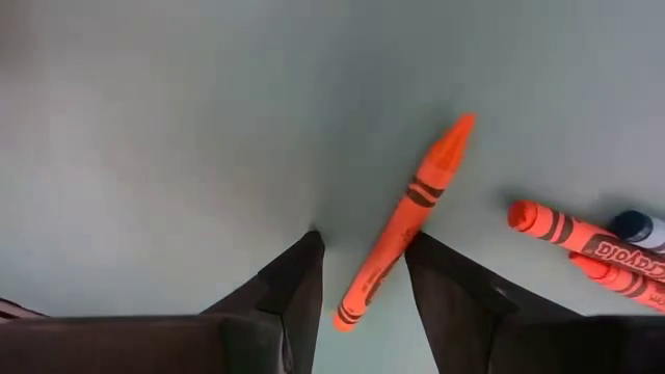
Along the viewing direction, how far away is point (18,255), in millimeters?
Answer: 127 mm
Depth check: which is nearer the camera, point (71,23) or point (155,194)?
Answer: point (71,23)
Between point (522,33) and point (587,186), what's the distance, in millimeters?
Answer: 45 mm
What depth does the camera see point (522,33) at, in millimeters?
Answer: 67 mm
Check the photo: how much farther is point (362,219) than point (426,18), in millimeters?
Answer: 33 mm
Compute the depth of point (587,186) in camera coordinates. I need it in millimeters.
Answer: 85 mm
